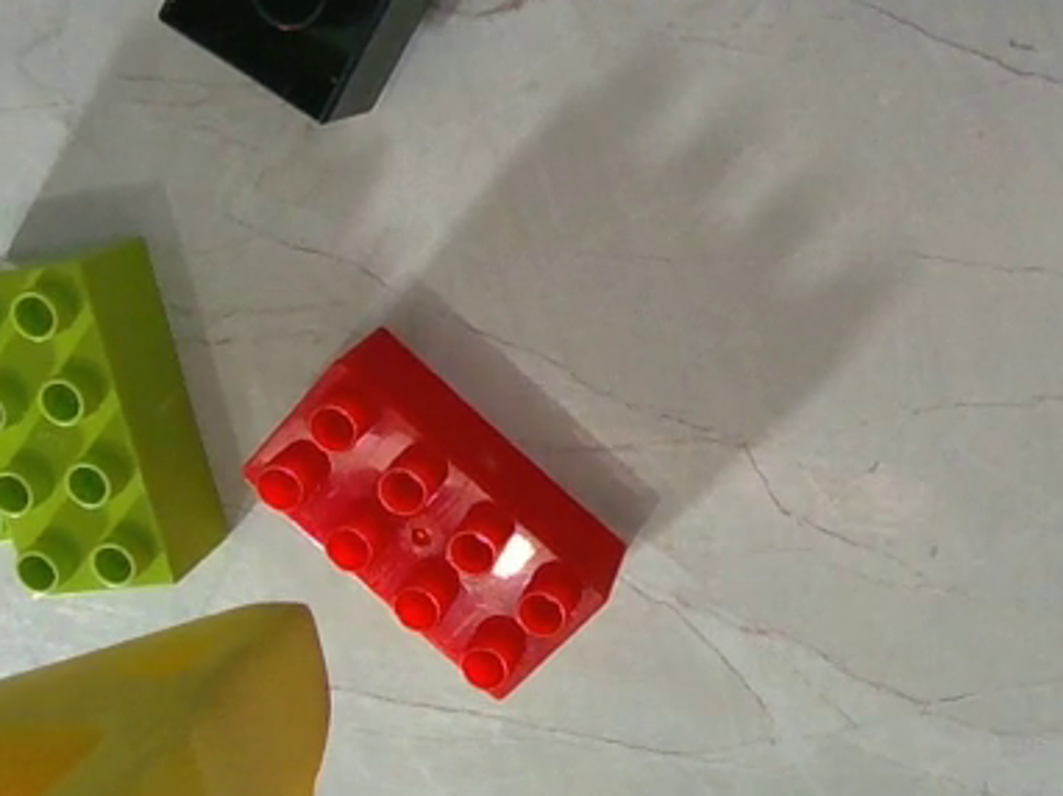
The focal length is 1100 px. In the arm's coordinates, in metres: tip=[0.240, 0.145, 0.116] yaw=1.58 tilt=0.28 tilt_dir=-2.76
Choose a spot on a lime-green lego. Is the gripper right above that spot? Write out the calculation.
Lime-green lego: pixel (62, 346)
Spot straight below the gripper: (765, 332)
Error right in the picture ≈ -0.124 m
Error up in the picture ≈ 0.000 m
Picture right, in the arm's axes = (cos(yaw), sin(yaw)) = (cos(1.58), sin(1.58)) = (-0.009, 1.000)
Picture up, in the arm's axes = (-sin(yaw), cos(yaw)) = (-1.000, -0.009)
Move = error right · picture right + error up · picture up = -0.124 · (-0.009, 1.000) + 0.000 · (-1.000, -0.009) = (0.001, -0.124) m
Goal = tip + move = (0.240, 0.145) + (0.001, -0.124) = (0.241, 0.021) m
Length of the move = √(0.001² + (-0.124)²) = 0.124 m
Lined up (within 0.02 m)? 0.124 ≥ 0.02, so no
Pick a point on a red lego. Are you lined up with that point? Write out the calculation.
Red lego: pixel (418, 499)
Spot straight below the gripper: (765, 332)
Error right in the picture ≈ -0.059 m
Error up in the picture ≈ -0.025 m
Picture right, in the arm's axes = (cos(yaw), sin(yaw)) = (cos(1.58), sin(1.58)) = (-0.009, 1.000)
Picture up, in the arm's axes = (-sin(yaw), cos(yaw)) = (-1.000, -0.009)
Move = error right · picture right + error up · picture up = -0.059 · (-0.009, 1.000) + (-0.025) · (-1.000, -0.009) = (0.026, -0.059) m
Goal = tip + move = (0.240, 0.145) + (0.026, -0.059) = (0.266, 0.086) m
Length of the move = √(0.026² + (-0.059)²) = 0.064 m
Lined up (within 0.02 m)? 0.064 ≥ 0.02, so no
